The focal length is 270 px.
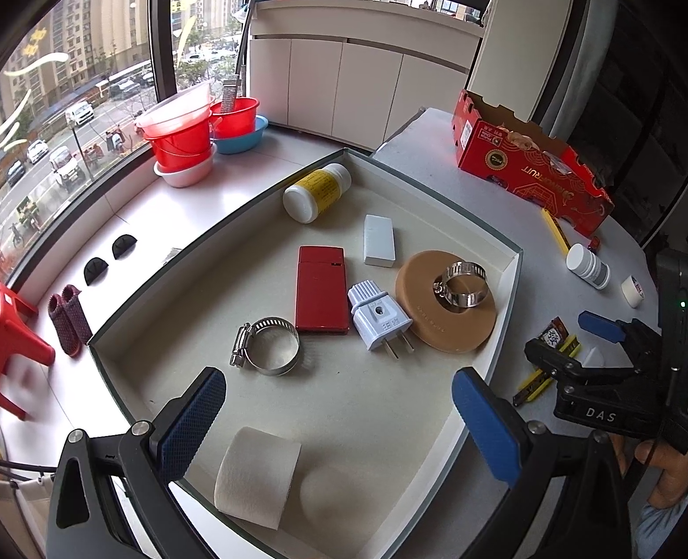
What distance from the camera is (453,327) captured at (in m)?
0.174

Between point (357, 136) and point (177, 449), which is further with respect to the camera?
point (357, 136)

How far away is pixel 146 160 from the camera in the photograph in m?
0.991

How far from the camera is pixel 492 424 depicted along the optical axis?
72 millimetres

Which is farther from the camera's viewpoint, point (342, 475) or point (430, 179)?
point (430, 179)

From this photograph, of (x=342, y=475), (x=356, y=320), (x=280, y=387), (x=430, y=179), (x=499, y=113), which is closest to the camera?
(x=342, y=475)

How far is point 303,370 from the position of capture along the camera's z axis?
6.26 inches

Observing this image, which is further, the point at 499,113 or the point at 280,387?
the point at 499,113

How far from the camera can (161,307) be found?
0.159 meters

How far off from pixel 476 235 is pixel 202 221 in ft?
3.329

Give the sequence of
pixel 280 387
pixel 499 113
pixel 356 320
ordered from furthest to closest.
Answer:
pixel 499 113
pixel 356 320
pixel 280 387

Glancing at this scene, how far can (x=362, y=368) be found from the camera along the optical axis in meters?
0.165

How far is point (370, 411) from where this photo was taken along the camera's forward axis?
0.150 meters

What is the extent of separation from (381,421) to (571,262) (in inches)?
12.75

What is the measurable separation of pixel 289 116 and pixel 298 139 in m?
0.150

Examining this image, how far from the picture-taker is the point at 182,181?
104.0 centimetres

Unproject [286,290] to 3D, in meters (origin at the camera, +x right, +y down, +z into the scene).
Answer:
(-0.041, 0.008, 0.190)

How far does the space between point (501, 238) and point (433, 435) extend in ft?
0.593

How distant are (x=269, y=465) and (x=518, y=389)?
7.54 inches

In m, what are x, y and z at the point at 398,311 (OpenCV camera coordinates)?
(0.035, 0.020, 0.170)

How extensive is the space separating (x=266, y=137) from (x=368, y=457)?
163.8cm

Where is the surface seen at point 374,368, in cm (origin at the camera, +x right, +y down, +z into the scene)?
(2.0, 5.7, 16.6)

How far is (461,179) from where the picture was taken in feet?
1.113
